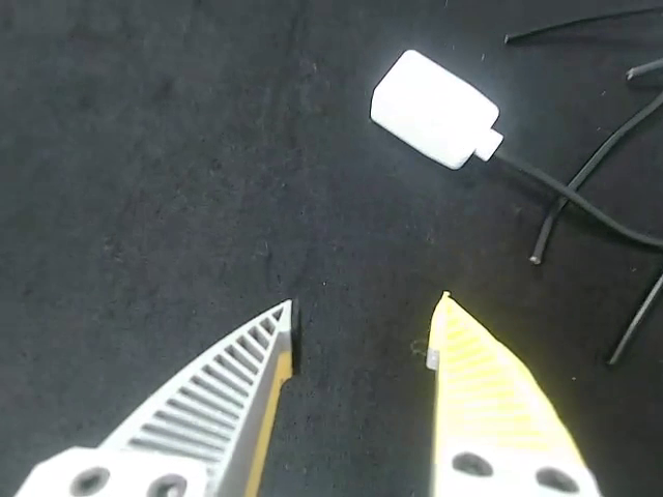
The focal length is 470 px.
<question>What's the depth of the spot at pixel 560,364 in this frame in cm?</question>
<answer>19.1 centimeters</answer>
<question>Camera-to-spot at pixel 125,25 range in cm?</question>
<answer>23.3 centimeters</answer>
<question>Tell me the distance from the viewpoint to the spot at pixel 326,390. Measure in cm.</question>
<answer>18.9 centimeters</answer>
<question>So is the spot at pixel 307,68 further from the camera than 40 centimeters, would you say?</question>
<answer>no</answer>
